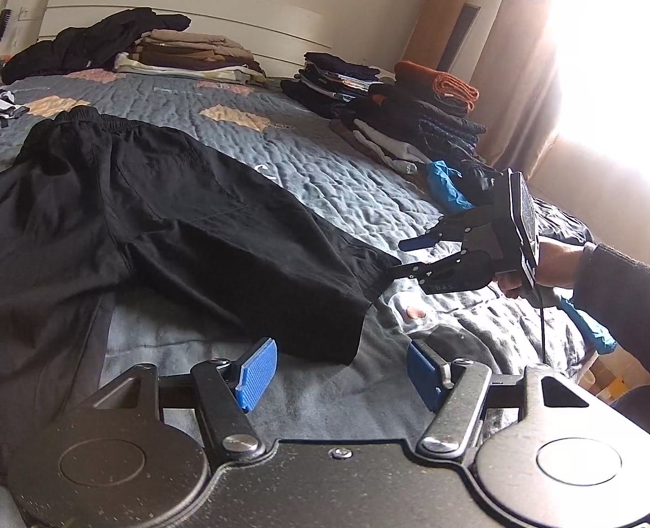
(1) For this photo, is the point at (x=553, y=67) or the point at (x=90, y=264) closer to the camera?
[a] the point at (x=90, y=264)
[b] the point at (x=553, y=67)
Solution: a
(2) Estimate the camera's range to the point at (x=68, y=185).
[a] 105 mm
[b] 286 mm
[c] 173 mm
[d] 64 mm
Solution: b
(3) What's the distance from my viewpoint to the point at (x=173, y=67)?
[a] 471 mm
[b] 1118 mm
[c] 306 mm
[d] 726 mm
Solution: b
(4) Estimate depth: the point at (x=231, y=283).
[a] 557 mm
[b] 1194 mm
[c] 121 mm
[d] 259 mm
Solution: d
(5) What is the depth value of the point at (x=90, y=41)?
[a] 618 mm
[b] 1242 mm
[c] 1761 mm
[d] 876 mm
Solution: d
(6) Camera distance of the point at (x=223, y=141)?
[a] 361 mm
[b] 642 mm
Solution: b
(7) Say how far the point at (x=90, y=264) is from the point at (x=553, y=67).
[a] 2673 mm
[b] 1163 mm
[c] 767 mm
[d] 1763 mm
Solution: d
